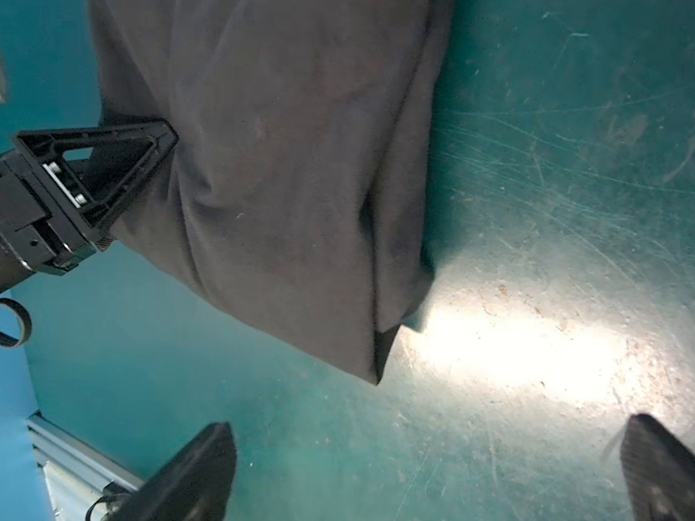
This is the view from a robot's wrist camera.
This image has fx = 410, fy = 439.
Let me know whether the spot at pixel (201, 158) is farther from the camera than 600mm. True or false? false
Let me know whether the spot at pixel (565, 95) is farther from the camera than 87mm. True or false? true
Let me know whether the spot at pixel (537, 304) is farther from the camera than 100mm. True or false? true
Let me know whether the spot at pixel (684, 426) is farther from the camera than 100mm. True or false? true
